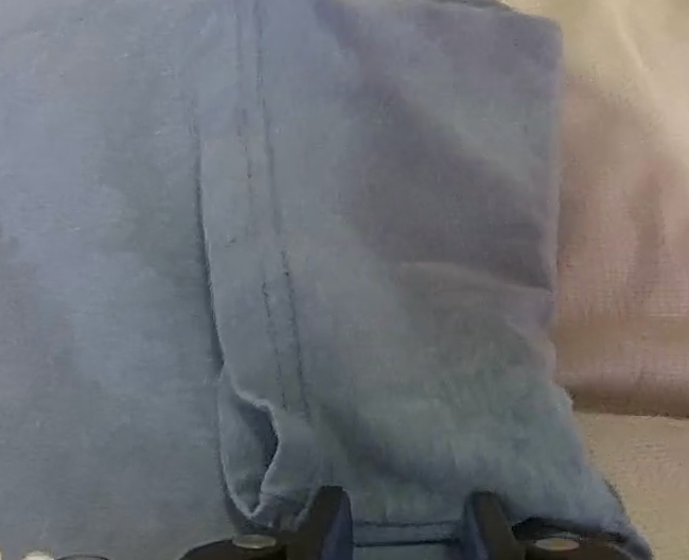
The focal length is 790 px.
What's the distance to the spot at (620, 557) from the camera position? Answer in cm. Roughly 9.5 cm.
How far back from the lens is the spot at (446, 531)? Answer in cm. That's 14.6 cm.
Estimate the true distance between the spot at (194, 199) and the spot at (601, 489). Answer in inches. roughly 4.5 in
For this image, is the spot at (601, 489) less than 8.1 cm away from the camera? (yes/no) No
